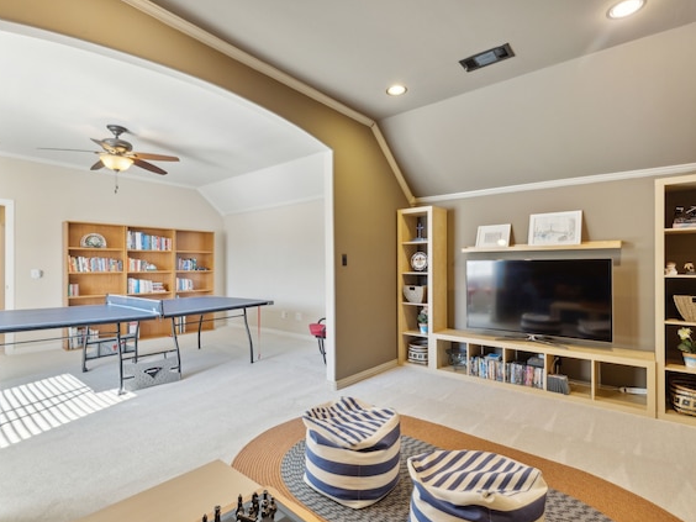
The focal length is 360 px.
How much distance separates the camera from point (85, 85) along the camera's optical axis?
9.54 ft

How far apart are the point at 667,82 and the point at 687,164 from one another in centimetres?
85

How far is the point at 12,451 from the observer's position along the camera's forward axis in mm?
2259

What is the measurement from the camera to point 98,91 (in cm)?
301

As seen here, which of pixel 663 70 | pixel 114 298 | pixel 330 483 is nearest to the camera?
pixel 330 483

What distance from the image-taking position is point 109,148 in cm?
349

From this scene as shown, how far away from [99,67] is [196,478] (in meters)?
2.95

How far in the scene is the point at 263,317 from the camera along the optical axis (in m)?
6.38

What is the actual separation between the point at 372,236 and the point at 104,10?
9.09ft

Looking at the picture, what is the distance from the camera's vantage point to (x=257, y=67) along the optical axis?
2.72m

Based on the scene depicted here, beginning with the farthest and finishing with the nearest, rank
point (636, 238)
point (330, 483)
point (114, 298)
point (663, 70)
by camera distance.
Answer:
1. point (114, 298)
2. point (636, 238)
3. point (663, 70)
4. point (330, 483)

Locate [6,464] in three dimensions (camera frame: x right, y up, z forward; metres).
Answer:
(-2.08, -1.24, 2.10)

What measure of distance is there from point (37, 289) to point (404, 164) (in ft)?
17.3

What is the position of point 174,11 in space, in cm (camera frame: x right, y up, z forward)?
(-106, 152, 215)

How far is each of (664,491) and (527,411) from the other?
3.47 feet

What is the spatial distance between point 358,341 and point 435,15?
2.79 m

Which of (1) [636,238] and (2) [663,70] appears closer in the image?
(2) [663,70]

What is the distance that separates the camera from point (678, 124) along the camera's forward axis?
114 inches

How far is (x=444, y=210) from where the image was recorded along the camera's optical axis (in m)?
4.31

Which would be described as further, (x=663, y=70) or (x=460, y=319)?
(x=460, y=319)

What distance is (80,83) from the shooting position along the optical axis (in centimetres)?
287

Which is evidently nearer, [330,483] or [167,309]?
[330,483]

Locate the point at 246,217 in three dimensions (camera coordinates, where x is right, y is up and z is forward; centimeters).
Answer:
(-192, 81, 664)
